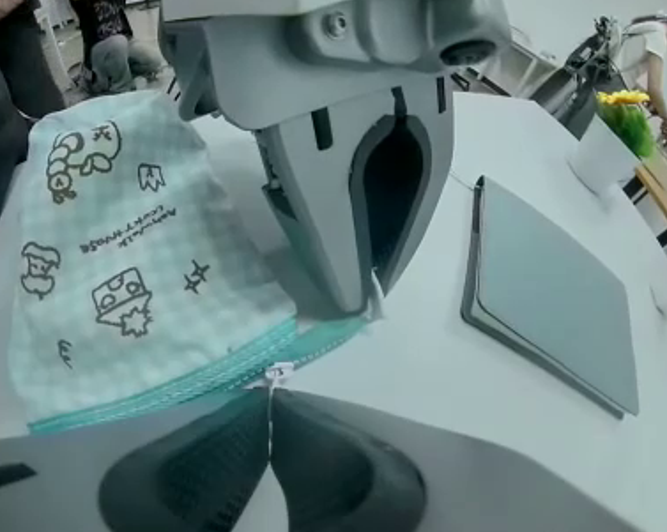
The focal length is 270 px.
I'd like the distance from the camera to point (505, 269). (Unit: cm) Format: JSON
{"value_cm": 18}
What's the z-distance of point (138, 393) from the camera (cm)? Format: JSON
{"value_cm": 8}
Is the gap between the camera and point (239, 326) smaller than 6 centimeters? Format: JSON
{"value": false}
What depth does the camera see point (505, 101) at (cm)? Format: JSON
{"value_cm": 46}
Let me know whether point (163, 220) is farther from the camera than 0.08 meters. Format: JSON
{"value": true}
